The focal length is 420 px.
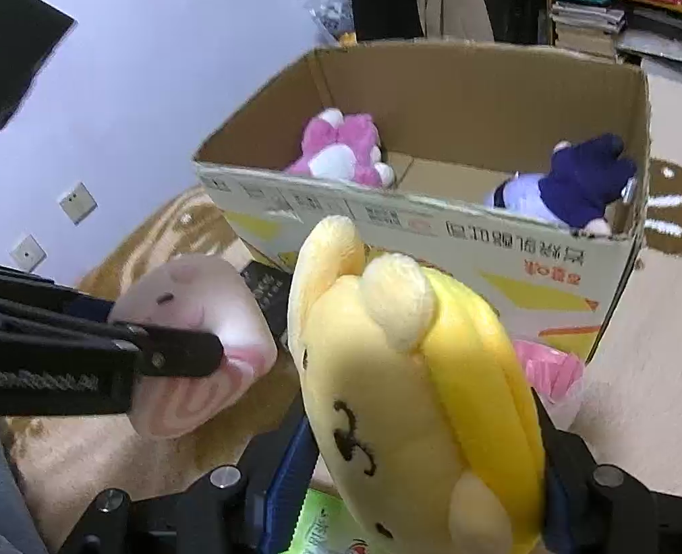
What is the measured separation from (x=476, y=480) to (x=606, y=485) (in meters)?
0.026

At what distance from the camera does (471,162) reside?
1.002 feet

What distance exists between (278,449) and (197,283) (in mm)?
100

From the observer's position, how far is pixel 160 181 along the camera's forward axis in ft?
3.645

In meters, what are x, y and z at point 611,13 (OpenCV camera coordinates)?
(0.639, -0.685, 0.726)

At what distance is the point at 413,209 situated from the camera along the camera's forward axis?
161 millimetres

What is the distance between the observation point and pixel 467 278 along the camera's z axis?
0.606 ft

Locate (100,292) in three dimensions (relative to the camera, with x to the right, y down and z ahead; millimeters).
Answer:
(-254, 13, 384)

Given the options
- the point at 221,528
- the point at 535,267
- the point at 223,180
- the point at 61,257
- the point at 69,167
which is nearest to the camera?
the point at 221,528

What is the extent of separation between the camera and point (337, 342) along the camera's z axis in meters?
0.085

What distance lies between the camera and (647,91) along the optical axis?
0.155 meters

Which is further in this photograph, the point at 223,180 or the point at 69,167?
the point at 69,167

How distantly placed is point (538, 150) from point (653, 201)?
0.100 metres

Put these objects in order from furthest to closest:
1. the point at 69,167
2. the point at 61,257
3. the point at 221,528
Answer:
the point at 61,257 > the point at 69,167 > the point at 221,528

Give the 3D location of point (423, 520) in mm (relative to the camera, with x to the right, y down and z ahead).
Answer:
(16, 51, 75)

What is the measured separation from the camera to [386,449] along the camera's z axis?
0.077 meters

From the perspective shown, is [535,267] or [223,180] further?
[223,180]

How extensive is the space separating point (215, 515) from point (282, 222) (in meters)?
0.182

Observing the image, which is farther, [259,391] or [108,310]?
[259,391]

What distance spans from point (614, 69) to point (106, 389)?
275 millimetres

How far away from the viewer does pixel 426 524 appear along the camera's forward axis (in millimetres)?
75

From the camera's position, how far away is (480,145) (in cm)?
28.6

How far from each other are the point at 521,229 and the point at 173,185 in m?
1.181
